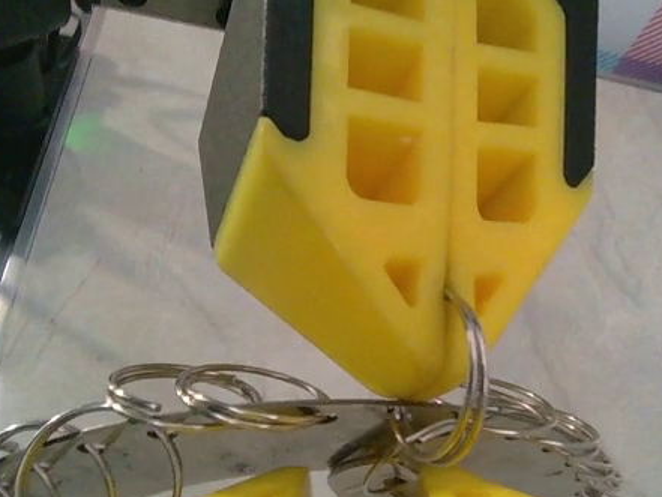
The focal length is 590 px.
camera-to-surface at x=539, y=228 distance	8.0 cm
spatial distance the surface at x=539, y=228 to the surface at x=577, y=227	48.3 cm
true distance the surface at x=490, y=268 to the surface at x=107, y=278	34.3 cm
the surface at x=192, y=207–the surface at x=78, y=368 distance	14.0 cm
